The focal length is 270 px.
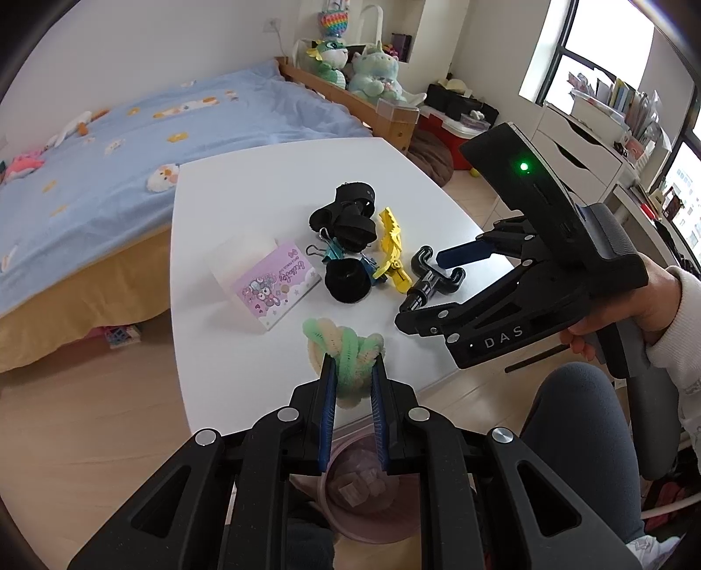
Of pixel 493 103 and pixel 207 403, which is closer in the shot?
pixel 207 403

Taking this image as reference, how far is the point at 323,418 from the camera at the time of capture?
8.1cm

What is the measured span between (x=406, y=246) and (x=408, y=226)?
3.2 centimetres

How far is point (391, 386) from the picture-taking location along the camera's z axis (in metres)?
0.095

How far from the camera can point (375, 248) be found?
0.822 ft

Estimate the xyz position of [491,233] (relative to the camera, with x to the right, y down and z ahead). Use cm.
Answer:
(11.5, -5.3, 20.0)

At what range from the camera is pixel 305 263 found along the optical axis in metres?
0.213

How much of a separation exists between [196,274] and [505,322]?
23.0cm

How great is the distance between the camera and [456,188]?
131.8 cm

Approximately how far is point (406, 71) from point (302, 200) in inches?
59.44

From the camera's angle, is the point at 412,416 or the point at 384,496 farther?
the point at 384,496

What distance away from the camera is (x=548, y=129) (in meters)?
0.588

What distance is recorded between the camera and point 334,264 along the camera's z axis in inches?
8.35

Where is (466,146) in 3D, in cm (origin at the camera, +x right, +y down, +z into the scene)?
(5.1, -6.8, 10.0)

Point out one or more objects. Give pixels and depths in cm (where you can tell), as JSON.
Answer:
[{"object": "white table", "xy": [262, 183], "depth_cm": 28.9}, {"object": "pink bin", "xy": [350, 521]}]

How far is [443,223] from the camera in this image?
0.295m

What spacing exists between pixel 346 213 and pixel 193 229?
0.156 meters

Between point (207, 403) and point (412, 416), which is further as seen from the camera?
point (207, 403)
